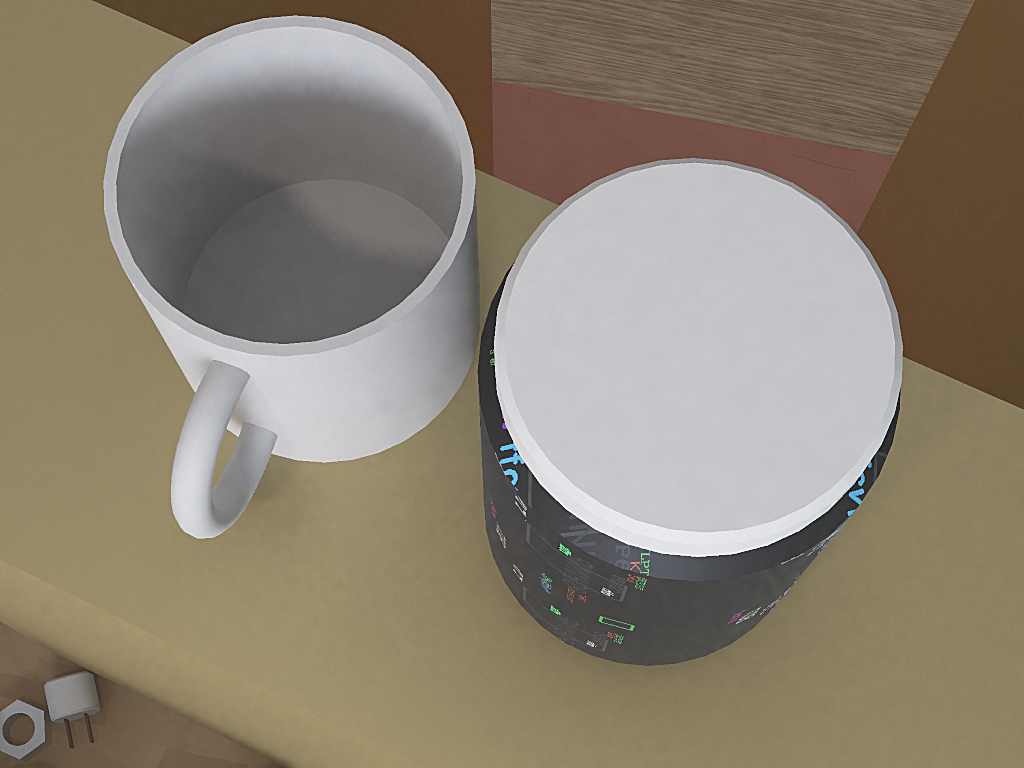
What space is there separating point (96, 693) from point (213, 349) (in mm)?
729

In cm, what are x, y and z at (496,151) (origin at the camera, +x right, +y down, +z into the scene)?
(-1.1, -16.4, 119.9)

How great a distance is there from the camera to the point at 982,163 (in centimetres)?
70.0

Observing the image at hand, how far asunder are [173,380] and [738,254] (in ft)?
0.665

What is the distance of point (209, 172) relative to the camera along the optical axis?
0.468m

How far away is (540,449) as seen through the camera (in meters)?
0.334

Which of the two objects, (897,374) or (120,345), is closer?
(897,374)

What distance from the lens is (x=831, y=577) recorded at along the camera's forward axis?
47.1cm

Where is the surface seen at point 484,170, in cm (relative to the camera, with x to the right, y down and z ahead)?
(-1.7, -13.4, 107.2)

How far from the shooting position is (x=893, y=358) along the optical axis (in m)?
0.340

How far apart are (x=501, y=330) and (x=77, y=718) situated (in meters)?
0.811

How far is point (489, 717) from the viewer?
45.9 cm

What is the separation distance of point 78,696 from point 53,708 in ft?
0.056

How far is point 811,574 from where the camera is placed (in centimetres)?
47.2

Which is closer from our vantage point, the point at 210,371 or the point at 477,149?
the point at 210,371

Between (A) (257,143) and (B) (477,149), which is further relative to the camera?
(B) (477,149)

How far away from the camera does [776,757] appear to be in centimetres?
45.6
